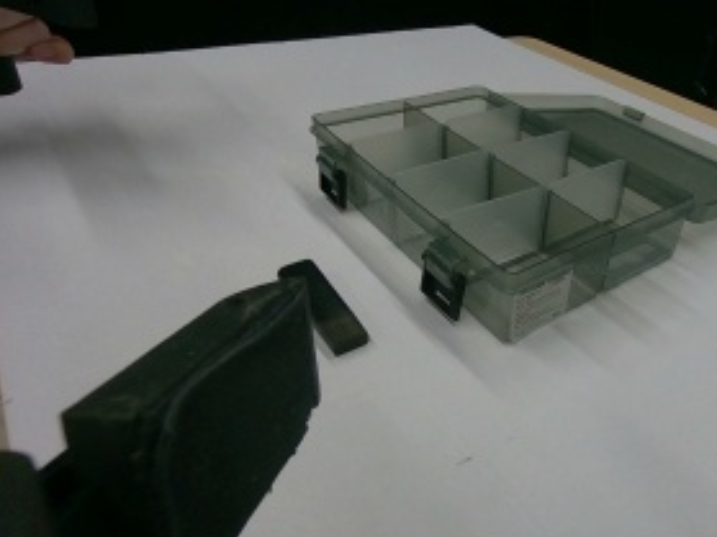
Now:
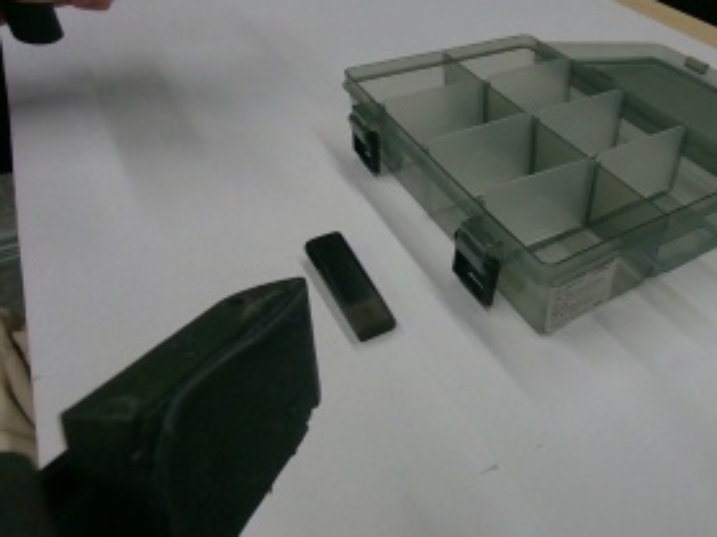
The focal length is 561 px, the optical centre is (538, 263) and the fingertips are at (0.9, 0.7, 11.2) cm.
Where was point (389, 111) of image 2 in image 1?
[356, 150]
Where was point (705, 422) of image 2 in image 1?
[660, 413]
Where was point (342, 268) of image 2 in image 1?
[315, 291]
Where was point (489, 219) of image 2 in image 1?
[455, 238]
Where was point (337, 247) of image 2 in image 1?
[310, 273]
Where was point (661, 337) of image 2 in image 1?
[616, 342]
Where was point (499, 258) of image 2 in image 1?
[465, 273]
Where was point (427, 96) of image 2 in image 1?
[390, 137]
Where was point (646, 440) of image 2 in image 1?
[608, 430]
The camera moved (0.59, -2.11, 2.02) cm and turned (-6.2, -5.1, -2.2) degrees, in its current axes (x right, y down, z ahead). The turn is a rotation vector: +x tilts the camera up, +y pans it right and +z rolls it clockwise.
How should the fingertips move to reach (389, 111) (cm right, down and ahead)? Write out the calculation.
Match in image 1: (356, 150)
Lens distortion: small
With the camera's turn undone = (356, 150) rotated by (6.2, 5.1, 2.2) degrees = (411, 83)
Shift in y = 83 − 111 = -28 px
Pixels from centre = 83 − 263 = -180 px
Depth = (focal length × move down − pixels from centre × move ahead) ÷ shift = (561 × (-2.11) − (-180) × 2.02) ÷ (-28) = (-1183.71 − (-363.6)) ÷ (-28) = -820.11 ÷ (-28) = 29.3 cm
Right of the camera = (x − centre x) × depth ÷ focal length = (389 − 538) × 29.3 ÷ 561 = -7.8 cm
Down from the camera = (y − centre y) × depth ÷ focal length = (111 − 263) × 29.3 ÷ 561 = -7.9 cm
Offset = (right, down, depth) − fingertips = (-7.8, -7.9, 29.3) − (0.9, 0.7, 11.2) = (-8.7, -8.6, 18.1) cm
Between the fingers? no
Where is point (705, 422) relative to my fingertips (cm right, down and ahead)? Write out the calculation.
Match in image 1: (660, 413)
Lens distortion: small
With the camera's turn undone = (660, 413) rotated by (6.2, 5.1, 2.2) degrees = (705, 358)
Shift in y = 358 − 422 = -64 px
Pixels from centre = 358 − 263 = 95 px
Depth = (focal length × move down − pixels from centre × move ahead) ÷ shift = (561 × (-2.11) − 95 × 2.02) ÷ (-64) = (-1183.71 − 191.9) ÷ (-64) = -1375.61 ÷ (-64) = 21.5 cm
Right of the camera = (x − centre x) × depth ÷ focal length = (705 − 538) × 21.5 ÷ 561 = 6.4 cm
Down from the camera = (y − centre y) × depth ÷ focal length = (422 − 263) × 21.5 ÷ 561 = 6.1 cm
Offset = (right, down, depth) − fingertips = (6.4, 6.1, 21.5) − (0.9, 0.7, 11.2) = (5.5, 5.4, 10.3) cm
Between the fingers? no
